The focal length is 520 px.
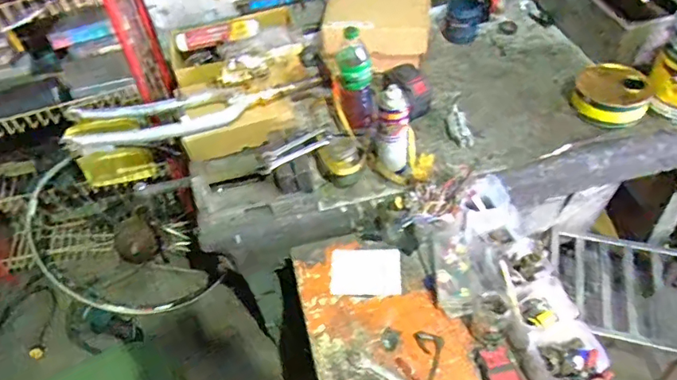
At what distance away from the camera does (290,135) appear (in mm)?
1062

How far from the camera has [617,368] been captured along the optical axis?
1.346 m

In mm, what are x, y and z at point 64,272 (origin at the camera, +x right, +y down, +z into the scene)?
(-738, 221, 1384)

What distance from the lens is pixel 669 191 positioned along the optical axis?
4.151 ft

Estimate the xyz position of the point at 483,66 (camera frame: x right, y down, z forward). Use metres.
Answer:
(0.342, -0.292, 1.244)

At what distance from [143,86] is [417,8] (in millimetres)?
636

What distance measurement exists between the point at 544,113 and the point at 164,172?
92.1cm

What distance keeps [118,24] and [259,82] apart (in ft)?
1.018

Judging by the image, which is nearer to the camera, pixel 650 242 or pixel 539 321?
pixel 539 321

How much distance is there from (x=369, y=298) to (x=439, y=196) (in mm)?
239

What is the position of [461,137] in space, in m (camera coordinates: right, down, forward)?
(0.259, -0.110, 1.113)

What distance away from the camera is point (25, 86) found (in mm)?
1194

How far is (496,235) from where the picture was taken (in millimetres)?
1057

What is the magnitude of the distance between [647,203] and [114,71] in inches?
51.42

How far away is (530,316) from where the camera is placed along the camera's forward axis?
3.139 ft

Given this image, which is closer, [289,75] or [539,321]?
[539,321]

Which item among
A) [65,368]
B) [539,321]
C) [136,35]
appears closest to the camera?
[539,321]

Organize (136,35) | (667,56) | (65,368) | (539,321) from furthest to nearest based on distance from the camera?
1. (65,368)
2. (136,35)
3. (667,56)
4. (539,321)

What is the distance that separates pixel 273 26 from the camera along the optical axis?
1.251 m

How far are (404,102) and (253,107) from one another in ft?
1.143

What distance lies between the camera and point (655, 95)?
1.111 m

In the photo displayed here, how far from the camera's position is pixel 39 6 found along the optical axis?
97.0 centimetres

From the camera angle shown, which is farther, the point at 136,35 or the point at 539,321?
the point at 136,35
